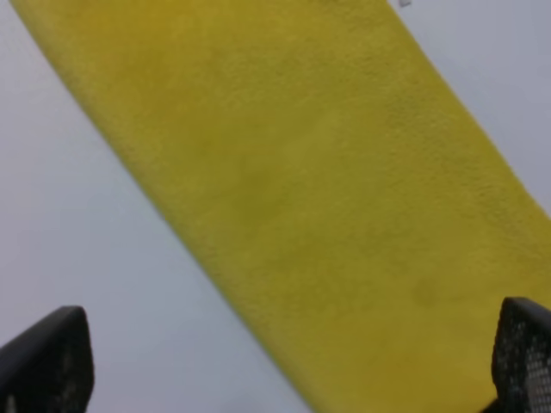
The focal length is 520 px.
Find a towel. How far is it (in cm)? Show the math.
Location: (301, 190)
Endpoints: (188, 248), (432, 66)
Apparent span = sqrt((432 - 188)^2 + (248 - 66)^2) = 304 px
Real span: about 14.4 cm
Distance = focal length * real span / apparent span = 520 * 14.4 / 304 = 24.6 cm
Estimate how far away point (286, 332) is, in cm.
24.5
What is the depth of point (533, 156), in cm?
26.0
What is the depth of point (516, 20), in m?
0.261
